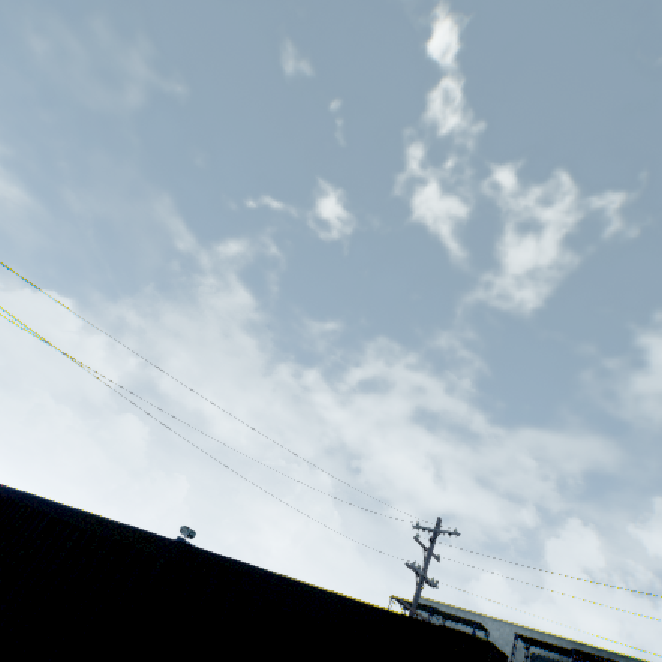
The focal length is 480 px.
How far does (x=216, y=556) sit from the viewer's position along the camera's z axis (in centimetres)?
388

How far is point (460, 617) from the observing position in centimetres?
2836

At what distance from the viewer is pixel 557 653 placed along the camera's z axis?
26.2 metres

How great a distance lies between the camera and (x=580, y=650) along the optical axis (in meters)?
23.7

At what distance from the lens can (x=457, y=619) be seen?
2899 centimetres

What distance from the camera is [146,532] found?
4.76 meters

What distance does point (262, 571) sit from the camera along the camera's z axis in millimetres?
3463

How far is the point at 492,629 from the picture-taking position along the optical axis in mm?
28998
